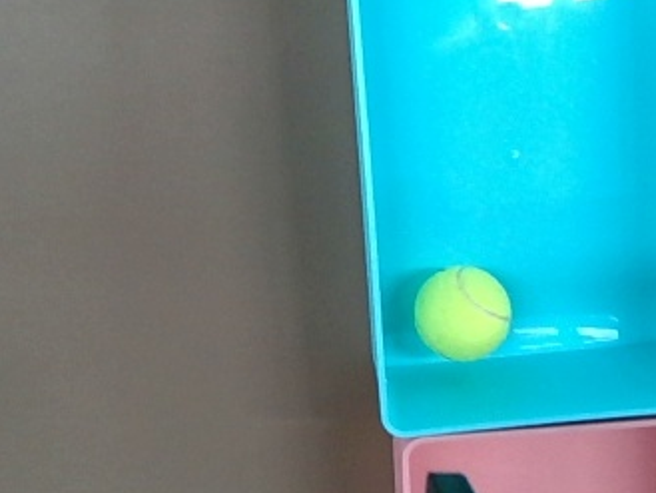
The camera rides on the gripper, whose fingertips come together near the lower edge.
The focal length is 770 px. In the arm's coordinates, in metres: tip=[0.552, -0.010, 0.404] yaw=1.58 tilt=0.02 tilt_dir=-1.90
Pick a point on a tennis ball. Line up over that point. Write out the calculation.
Tennis ball: at (461, 304)
Spot straight below the gripper: (247, 230)
Error right in the picture ≈ 0.145 m
Error up in the picture ≈ -0.046 m
Picture right, in the arm's axes = (cos(yaw), sin(yaw)) = (cos(1.58), sin(1.58)) = (-0.009, 1.000)
Picture up, in the arm's axes = (-sin(yaw), cos(yaw)) = (-1.000, -0.009)
Move = error right × picture right + error up × picture up = 0.145 × (-0.009, 1.000) + (-0.046) × (-1.000, -0.009) = (0.045, 0.145) m
Goal = tip + move = (0.552, -0.010) + (0.045, 0.145) = (0.597, 0.135) m
Distance to move = √(0.045² + 0.145²) = 0.152 m
Lined up before moving (within 0.02 m)? 0.152 ≥ 0.02, so no
